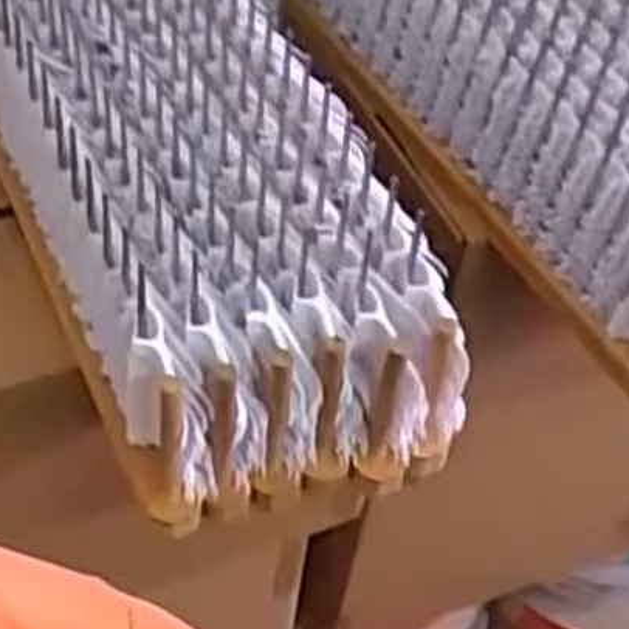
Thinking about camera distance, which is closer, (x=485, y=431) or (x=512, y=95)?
(x=512, y=95)

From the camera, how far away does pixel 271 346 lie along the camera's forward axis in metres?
0.62

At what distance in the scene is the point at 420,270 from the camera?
652mm

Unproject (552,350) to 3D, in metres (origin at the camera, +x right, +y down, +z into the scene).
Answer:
(0.192, 0.030, 0.993)

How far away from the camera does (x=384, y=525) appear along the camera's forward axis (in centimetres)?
113.3

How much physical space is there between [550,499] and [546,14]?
0.50 meters

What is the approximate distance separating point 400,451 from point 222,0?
30.9 cm

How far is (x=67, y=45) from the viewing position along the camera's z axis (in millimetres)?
759

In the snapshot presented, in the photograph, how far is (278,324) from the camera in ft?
2.06

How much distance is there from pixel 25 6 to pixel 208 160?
208mm

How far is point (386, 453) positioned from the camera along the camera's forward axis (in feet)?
2.24

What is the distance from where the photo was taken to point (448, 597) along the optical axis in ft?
4.20

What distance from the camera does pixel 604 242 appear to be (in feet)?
2.54

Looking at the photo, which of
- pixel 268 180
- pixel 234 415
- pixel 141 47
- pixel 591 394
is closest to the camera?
pixel 234 415

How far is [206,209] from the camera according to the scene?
26.37 inches

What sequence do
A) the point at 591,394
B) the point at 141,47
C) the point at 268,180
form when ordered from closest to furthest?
1. the point at 268,180
2. the point at 141,47
3. the point at 591,394

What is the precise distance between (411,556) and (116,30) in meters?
0.65

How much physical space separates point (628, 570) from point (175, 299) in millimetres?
967

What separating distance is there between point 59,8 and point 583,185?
360 mm

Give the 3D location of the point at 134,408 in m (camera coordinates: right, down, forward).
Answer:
(-0.100, 0.052, 0.669)

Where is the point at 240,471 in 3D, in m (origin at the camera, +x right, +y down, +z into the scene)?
(-0.040, 0.085, 0.656)

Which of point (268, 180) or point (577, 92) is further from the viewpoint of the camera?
point (577, 92)

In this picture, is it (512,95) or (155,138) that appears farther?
(512,95)
